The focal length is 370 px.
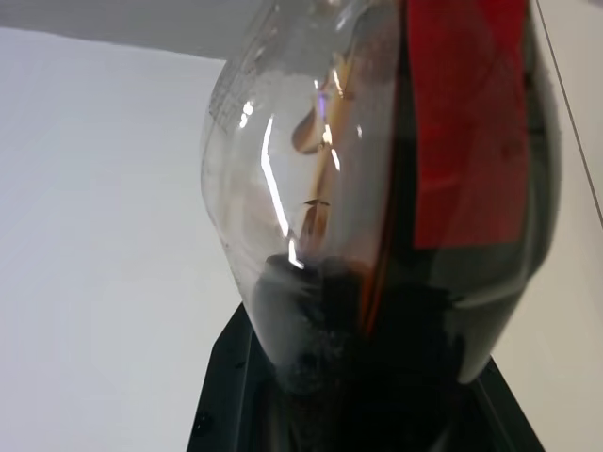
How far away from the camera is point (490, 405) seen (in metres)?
0.065

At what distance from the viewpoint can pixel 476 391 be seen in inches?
2.63

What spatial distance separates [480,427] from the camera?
0.063 m

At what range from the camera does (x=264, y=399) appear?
0.202ft

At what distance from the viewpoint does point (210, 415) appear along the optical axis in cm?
5.8

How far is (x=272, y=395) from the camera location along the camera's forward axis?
6.2 cm

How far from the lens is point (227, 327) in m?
0.071
